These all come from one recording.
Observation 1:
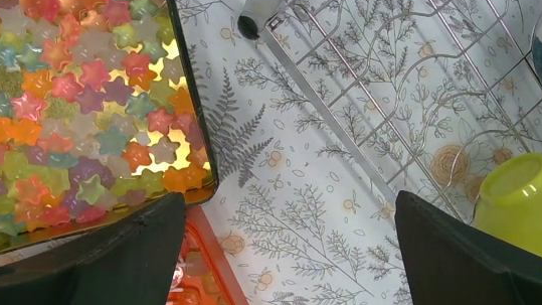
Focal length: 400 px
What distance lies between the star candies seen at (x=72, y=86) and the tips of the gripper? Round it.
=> 9 inches.
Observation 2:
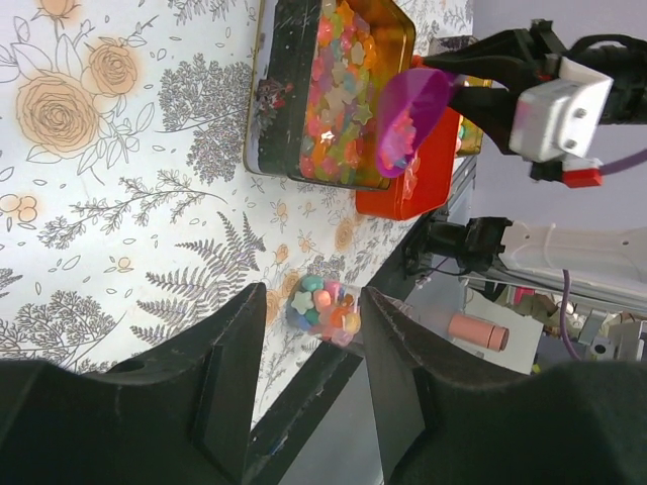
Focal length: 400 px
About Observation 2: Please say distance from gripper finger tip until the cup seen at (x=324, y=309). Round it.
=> 10 inches.
